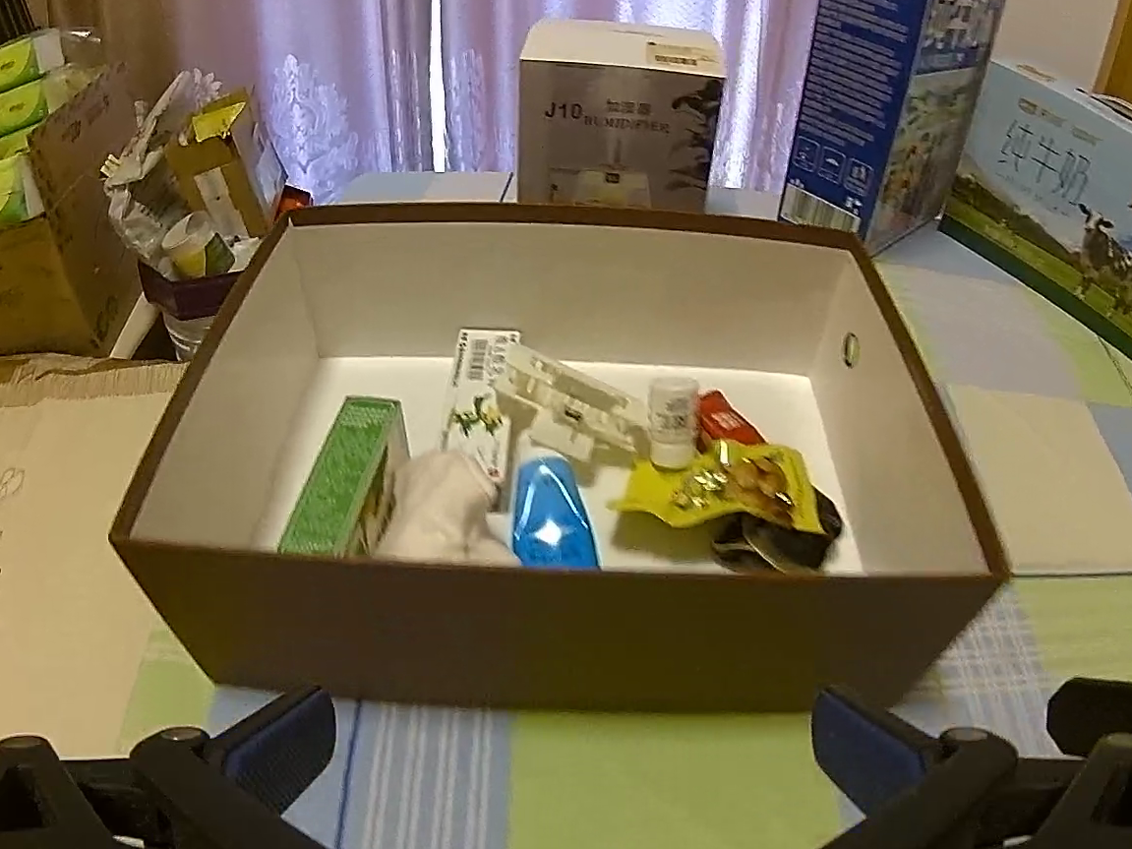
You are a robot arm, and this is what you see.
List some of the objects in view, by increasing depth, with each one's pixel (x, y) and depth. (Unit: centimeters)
green box: [343, 508], 32.3 cm
yellow snack packet: [770, 483], 37.5 cm
white bottle: [673, 401], 40.1 cm
red packet: [718, 420], 41.6 cm
brown open box: [804, 332], 45.2 cm

